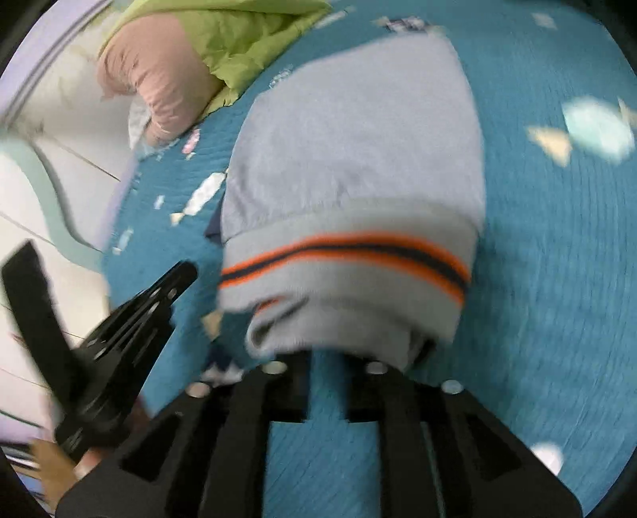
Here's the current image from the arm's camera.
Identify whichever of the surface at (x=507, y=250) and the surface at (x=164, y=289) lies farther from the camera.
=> surface at (x=164, y=289)
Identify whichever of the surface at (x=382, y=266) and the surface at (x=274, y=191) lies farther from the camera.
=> surface at (x=274, y=191)
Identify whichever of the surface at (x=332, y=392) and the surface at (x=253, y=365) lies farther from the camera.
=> surface at (x=253, y=365)
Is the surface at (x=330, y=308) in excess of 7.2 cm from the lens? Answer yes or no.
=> Yes
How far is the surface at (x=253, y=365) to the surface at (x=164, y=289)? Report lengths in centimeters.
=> 9.4
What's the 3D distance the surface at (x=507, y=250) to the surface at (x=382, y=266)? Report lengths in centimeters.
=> 8.2
